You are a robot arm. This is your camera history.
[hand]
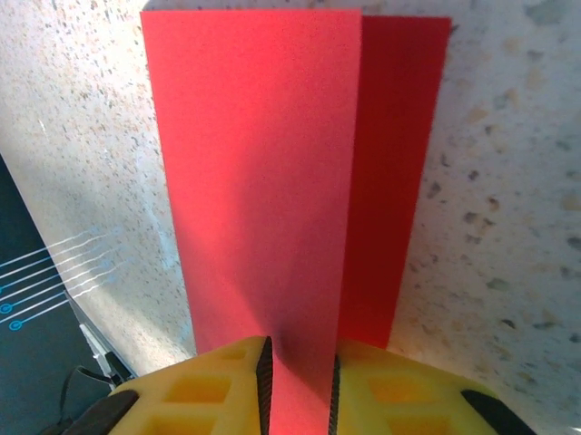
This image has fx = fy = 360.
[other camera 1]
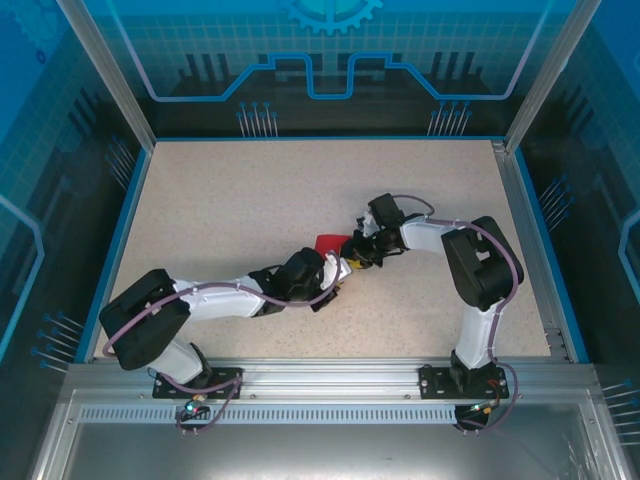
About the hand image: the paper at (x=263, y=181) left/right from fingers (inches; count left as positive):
0.3
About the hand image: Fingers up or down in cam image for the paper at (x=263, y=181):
up
